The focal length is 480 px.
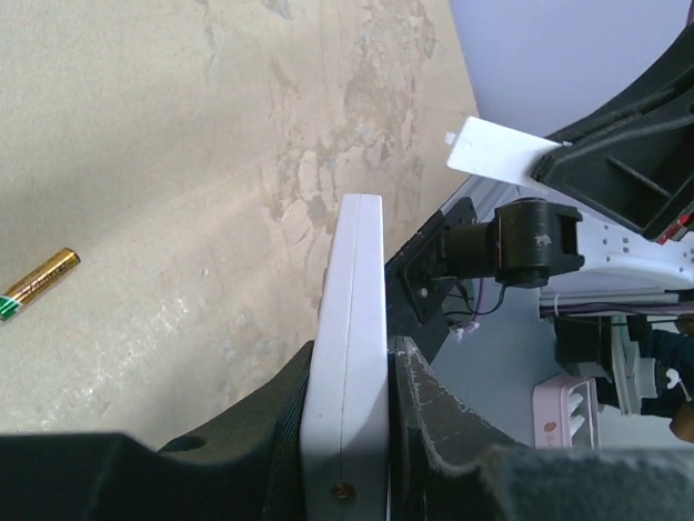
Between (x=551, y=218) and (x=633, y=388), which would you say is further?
(x=633, y=388)

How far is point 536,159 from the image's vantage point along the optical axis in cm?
21.0

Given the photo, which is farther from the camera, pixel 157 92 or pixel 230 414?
pixel 157 92

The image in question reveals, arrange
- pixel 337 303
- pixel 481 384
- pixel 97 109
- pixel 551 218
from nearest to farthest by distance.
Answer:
pixel 337 303 → pixel 97 109 → pixel 551 218 → pixel 481 384

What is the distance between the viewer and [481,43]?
692 millimetres

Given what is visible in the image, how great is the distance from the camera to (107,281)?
0.269m

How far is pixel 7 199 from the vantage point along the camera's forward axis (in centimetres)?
23.8

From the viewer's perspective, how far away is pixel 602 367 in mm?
836

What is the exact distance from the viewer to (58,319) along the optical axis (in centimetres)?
25.0

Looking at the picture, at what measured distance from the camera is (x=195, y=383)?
0.305 m

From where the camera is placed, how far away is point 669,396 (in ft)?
4.143

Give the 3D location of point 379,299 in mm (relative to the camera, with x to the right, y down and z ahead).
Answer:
(10, 12, 142)

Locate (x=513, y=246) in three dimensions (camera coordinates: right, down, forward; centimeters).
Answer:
(16.3, -1.4, 45.4)

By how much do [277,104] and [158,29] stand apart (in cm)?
9.9

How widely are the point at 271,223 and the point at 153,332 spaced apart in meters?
0.118

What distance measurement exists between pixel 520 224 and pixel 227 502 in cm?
44.6

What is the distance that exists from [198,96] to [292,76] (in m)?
0.098

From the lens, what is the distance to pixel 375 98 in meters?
0.487

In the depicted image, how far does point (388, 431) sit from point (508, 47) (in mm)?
708

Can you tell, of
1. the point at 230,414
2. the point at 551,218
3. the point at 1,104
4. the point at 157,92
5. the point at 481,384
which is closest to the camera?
the point at 230,414

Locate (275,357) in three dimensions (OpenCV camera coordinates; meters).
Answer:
(-0.052, 0.071, 0.357)

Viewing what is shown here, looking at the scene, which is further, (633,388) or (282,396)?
(633,388)

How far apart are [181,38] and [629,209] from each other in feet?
0.953
